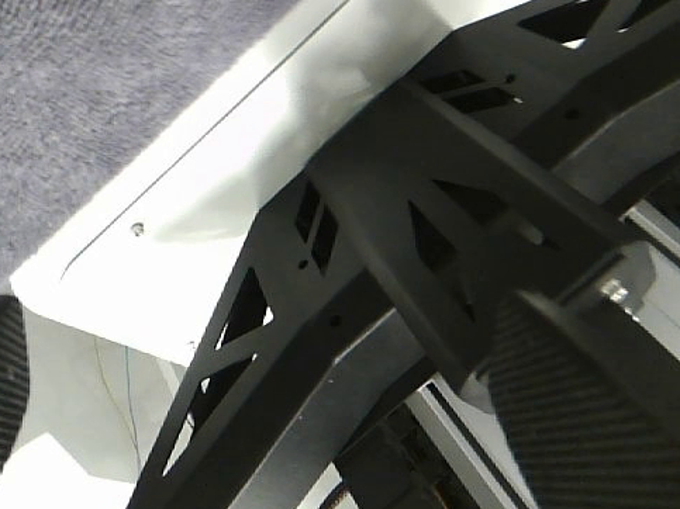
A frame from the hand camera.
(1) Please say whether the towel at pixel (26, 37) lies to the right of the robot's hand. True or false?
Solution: False
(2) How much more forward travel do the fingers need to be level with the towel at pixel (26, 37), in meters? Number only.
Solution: 0.035
